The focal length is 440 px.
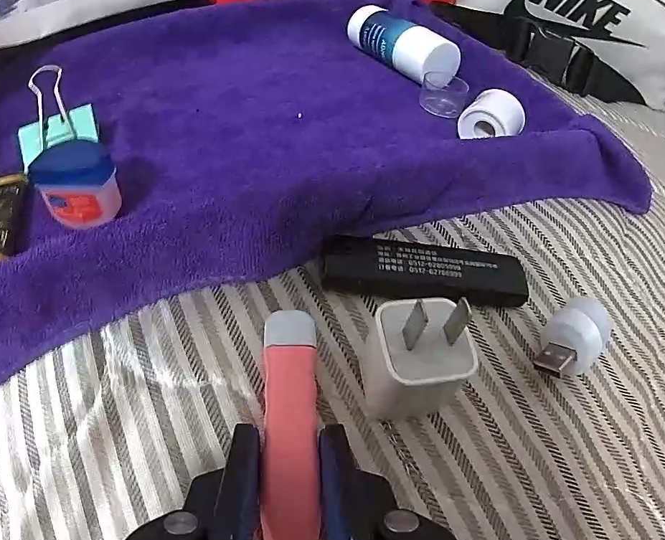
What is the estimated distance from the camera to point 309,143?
0.679ft

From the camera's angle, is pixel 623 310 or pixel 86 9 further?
pixel 86 9

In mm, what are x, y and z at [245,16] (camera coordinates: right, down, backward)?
(-55, -179, -268)

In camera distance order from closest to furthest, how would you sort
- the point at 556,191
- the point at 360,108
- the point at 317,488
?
1. the point at 317,488
2. the point at 556,191
3. the point at 360,108

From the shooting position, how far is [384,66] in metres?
0.275

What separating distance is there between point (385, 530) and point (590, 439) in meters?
0.102

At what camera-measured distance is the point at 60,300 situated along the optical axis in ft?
0.401

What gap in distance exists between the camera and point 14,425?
11.1 cm

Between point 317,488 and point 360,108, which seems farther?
point 360,108

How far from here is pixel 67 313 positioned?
0.416ft

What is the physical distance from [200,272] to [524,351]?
12.0cm

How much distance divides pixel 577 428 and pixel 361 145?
0.157 meters

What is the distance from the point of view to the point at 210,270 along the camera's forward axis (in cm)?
14.6

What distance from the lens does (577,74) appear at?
30.7cm

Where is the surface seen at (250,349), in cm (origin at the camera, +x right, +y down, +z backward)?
(-2.7, 2.6, -14.0)

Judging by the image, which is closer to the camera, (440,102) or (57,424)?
(57,424)

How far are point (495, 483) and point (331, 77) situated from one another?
235mm

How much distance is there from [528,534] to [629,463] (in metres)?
0.053

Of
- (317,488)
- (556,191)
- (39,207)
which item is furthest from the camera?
(556,191)

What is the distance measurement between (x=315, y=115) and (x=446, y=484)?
7.32 inches

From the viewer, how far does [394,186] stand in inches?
6.21

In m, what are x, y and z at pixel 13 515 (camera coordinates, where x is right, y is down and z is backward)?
(-0.097, 0.074, -0.093)

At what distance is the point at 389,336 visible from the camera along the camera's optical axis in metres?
0.117
